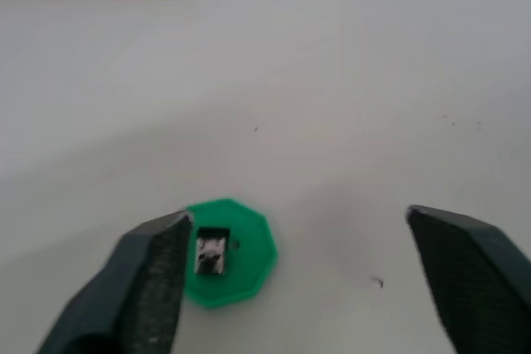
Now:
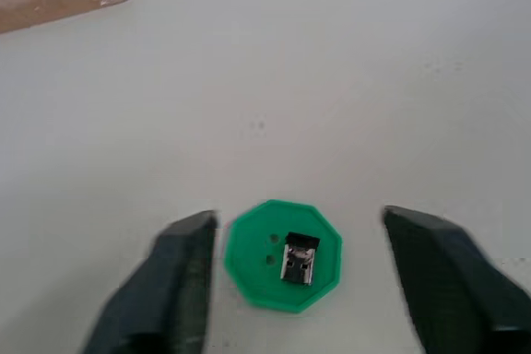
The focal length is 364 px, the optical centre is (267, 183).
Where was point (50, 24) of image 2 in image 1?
out of view
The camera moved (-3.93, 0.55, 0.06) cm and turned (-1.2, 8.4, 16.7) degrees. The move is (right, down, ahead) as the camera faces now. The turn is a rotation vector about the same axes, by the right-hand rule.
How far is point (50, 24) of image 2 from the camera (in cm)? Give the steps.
Match in image 1: out of view, so can't triangulate
Depth ≈ 25.3 cm
